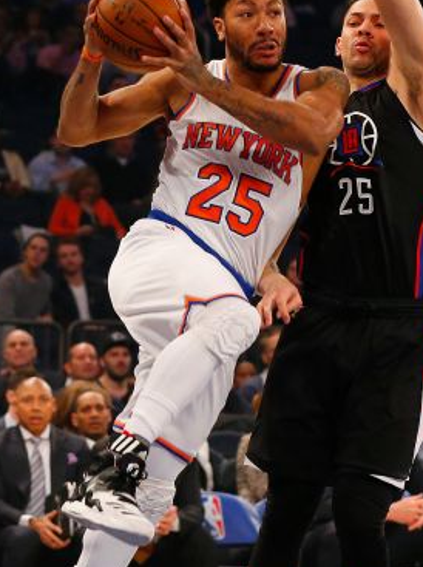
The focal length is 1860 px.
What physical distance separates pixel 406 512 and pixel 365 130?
488 centimetres

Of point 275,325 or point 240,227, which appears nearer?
point 240,227

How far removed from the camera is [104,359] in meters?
12.5

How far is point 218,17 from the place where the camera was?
6.25 m

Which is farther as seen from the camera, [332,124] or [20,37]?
[20,37]

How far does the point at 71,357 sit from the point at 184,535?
209 centimetres

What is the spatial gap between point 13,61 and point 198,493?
8209 mm

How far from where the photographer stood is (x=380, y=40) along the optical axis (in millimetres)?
6548

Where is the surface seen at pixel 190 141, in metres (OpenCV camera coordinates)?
(-0.07, -0.47, 6.15)

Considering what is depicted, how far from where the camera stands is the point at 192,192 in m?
6.13

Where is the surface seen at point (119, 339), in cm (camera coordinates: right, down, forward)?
(-62, 37, 1252)

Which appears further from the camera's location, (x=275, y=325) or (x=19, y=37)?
(x=19, y=37)

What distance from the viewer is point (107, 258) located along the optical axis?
600 inches

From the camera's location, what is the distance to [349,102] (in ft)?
21.3

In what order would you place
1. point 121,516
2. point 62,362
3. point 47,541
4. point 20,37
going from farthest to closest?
point 20,37
point 62,362
point 47,541
point 121,516

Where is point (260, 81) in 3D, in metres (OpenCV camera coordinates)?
(0.16, -0.67, 6.21)

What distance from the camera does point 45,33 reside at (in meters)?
18.4

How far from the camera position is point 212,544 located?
1079cm

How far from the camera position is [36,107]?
17.8 meters

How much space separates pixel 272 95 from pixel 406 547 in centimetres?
553

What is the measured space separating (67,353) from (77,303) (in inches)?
25.2

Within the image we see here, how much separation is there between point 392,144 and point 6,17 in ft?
41.5

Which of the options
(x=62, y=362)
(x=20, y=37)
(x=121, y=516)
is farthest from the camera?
(x=20, y=37)
